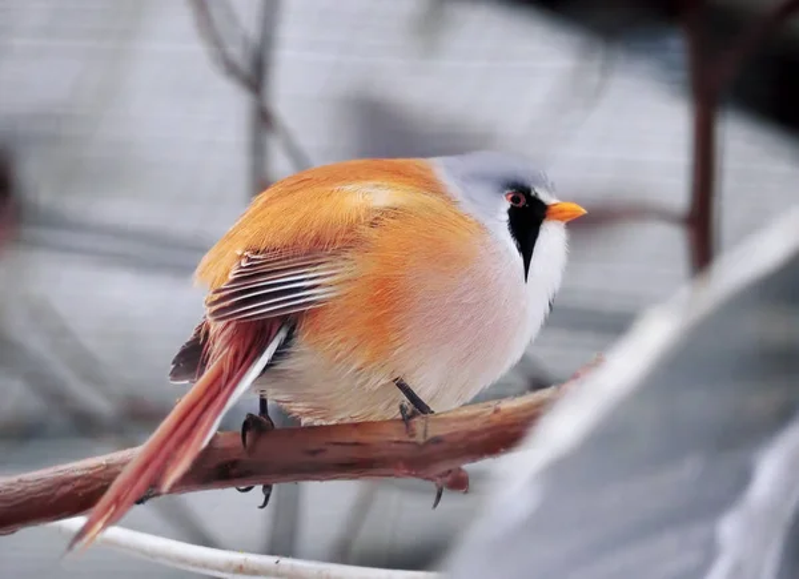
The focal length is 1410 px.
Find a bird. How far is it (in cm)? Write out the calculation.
Position in the image: (360, 302)
Edges: (68, 550), (551, 194)
Size in pixels = sqrt((551 - 68)^2 + (550 - 194)^2) = 600 px
Real size: about 12.2 cm
Depth = focal length * real size / size in pixels = 1410 * 12.2 / 600 = 28.7 cm
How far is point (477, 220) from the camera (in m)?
0.298
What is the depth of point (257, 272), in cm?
28.2
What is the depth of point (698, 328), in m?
0.162
